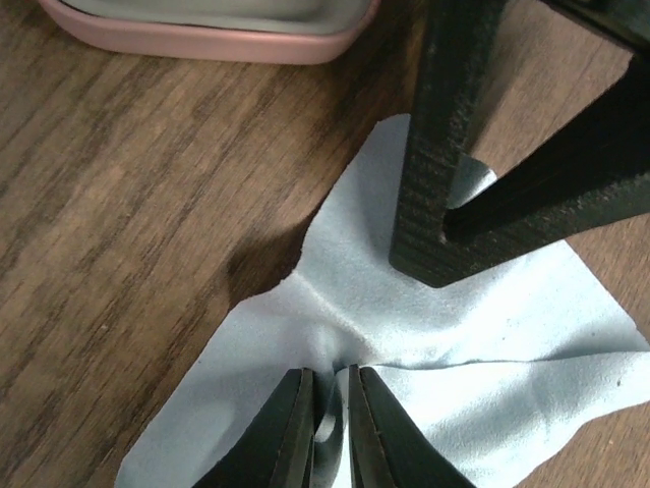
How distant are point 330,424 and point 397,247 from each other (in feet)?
0.154

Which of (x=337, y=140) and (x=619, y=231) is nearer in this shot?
(x=337, y=140)

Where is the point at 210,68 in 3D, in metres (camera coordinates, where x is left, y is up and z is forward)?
(0.026, 0.039, 0.090)

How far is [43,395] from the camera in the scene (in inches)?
3.23

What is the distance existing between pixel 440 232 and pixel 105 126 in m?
0.074

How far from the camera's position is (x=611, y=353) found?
121 millimetres

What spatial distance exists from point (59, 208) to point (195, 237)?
1.09 inches

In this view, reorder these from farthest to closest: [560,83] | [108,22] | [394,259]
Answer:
[560,83] > [394,259] > [108,22]

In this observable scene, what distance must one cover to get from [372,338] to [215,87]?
0.071 metres

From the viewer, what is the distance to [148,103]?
8.7cm

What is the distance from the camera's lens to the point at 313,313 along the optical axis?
97 millimetres

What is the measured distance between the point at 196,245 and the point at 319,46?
5.0cm

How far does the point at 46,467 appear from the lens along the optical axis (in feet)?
0.270

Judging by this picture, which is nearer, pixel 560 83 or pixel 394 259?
pixel 394 259

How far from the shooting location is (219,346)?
9.1 cm

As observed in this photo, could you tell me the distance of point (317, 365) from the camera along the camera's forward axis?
0.096 metres

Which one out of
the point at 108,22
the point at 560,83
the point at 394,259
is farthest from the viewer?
the point at 560,83

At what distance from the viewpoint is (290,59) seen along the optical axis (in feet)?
0.286

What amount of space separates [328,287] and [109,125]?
0.197ft

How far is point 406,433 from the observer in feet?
0.203

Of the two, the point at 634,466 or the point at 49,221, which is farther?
the point at 634,466

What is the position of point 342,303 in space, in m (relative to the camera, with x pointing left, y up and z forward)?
(-0.004, -0.015, 0.099)

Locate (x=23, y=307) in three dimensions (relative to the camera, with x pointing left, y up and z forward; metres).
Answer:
(0.061, -0.013, 0.081)
